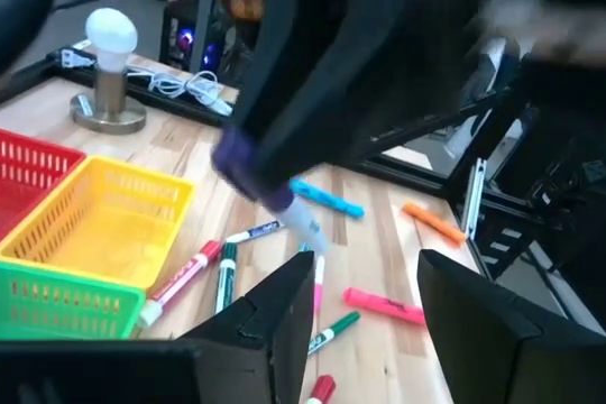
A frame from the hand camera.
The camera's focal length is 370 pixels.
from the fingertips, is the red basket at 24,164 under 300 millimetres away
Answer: No.
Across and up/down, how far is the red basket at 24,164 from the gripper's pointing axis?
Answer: 341 millimetres left, 33 millimetres down.
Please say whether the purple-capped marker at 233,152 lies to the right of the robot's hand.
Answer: No.
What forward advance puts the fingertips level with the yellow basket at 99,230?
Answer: 253 millimetres.
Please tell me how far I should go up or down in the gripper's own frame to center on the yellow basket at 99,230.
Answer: 100 millimetres down.
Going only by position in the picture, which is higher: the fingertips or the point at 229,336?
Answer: The fingertips.
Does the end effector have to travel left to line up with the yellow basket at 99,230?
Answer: Yes.
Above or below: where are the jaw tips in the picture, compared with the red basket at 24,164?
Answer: Below.
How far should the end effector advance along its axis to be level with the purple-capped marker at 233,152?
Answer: 16 millimetres.
